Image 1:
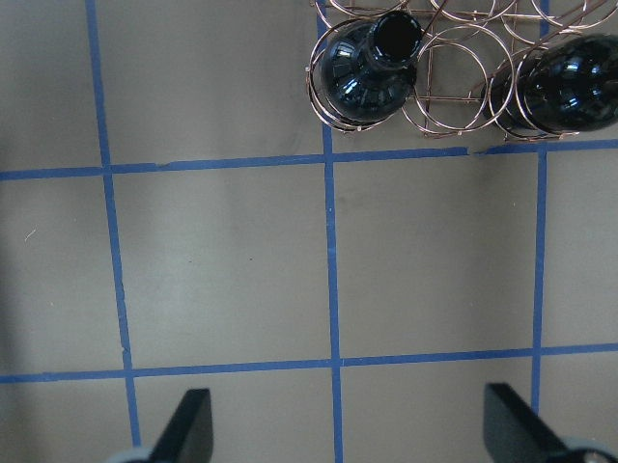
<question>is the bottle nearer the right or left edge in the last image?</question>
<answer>right</answer>
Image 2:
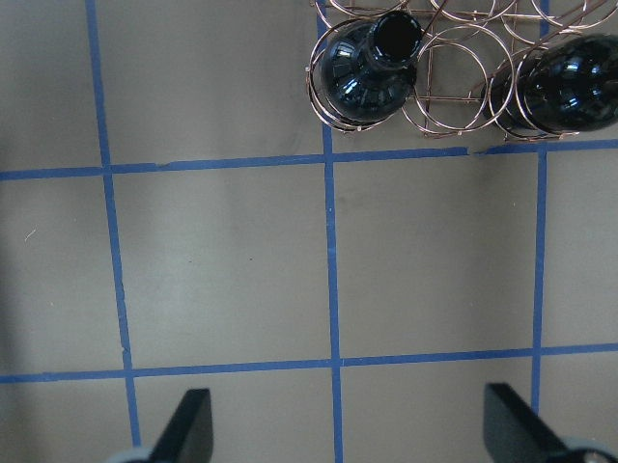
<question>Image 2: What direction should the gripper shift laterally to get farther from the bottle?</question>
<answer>left</answer>
